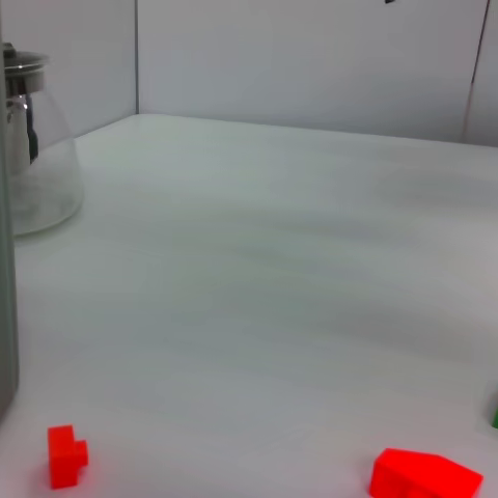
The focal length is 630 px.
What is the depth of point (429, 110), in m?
0.718
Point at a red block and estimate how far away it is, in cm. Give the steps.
Position in the image: (404, 474)
Endpoints: (374, 473), (477, 473)
Span in the image = 477 - 374 = 103 px
Actual span ≈ 3.4 cm
Depth = focal length * actual span / span in the image = 630 * 3.4 / 103 = 20.8 cm
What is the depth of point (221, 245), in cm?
43.6
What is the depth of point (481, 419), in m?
0.269
